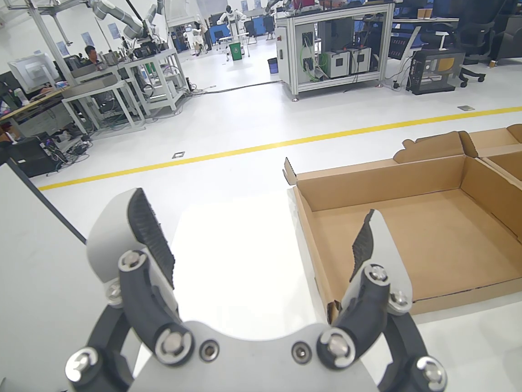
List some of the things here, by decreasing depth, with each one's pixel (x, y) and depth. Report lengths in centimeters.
- black office chair: [249, 25], 584.1 cm
- black office chair: [268, 21], 579.5 cm
- green trash bin: [235, 48], 556.7 cm
- blue trash bin: [272, 62], 412.9 cm
- white metal workbench: [133, 126], 310.0 cm
- black computer tower: [430, 70], 234.4 cm
- black computer tower: [31, 155], 231.3 cm

